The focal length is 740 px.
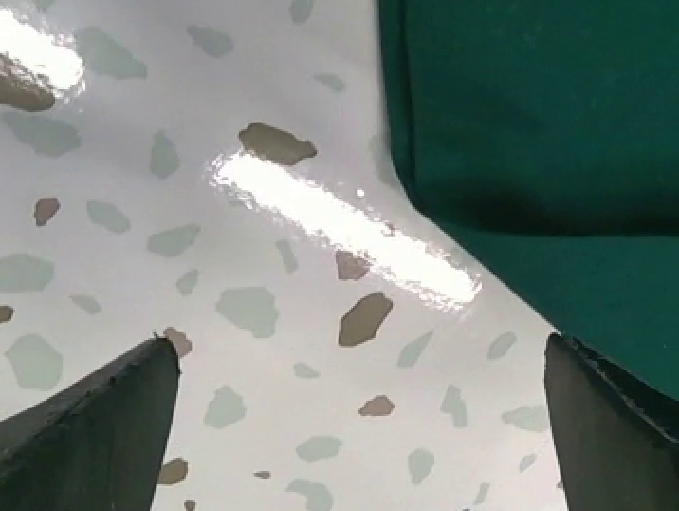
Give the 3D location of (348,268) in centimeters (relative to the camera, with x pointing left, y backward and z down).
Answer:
(-0.3, -21.0, 0.4)

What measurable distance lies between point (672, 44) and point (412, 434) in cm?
14.3

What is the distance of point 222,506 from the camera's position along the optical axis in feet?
0.81

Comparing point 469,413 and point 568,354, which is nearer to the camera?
point 568,354

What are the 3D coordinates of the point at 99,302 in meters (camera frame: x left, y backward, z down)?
(0.064, -0.204, 0.012)

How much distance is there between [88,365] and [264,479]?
0.07 m

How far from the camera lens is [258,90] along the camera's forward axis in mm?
182

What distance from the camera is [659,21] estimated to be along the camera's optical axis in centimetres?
18.6

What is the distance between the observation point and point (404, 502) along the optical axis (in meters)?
0.26

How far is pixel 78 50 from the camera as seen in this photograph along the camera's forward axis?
0.17 m

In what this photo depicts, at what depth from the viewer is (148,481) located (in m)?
0.14

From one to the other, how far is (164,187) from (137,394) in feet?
0.25

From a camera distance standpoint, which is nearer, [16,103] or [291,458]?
[16,103]

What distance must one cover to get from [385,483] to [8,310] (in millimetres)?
131

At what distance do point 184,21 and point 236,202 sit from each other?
47 mm

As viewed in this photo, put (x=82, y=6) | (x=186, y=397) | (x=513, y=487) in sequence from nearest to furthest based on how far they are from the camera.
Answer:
(x=82, y=6) < (x=186, y=397) < (x=513, y=487)

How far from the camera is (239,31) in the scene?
0.572 feet

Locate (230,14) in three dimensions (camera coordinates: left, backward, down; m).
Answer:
(0.025, -0.172, -0.056)

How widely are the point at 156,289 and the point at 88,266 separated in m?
0.02

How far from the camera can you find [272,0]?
0.564ft

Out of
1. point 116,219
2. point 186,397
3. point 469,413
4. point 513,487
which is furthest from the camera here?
point 513,487

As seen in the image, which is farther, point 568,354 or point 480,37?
point 480,37

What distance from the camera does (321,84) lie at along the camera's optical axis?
0.18 m
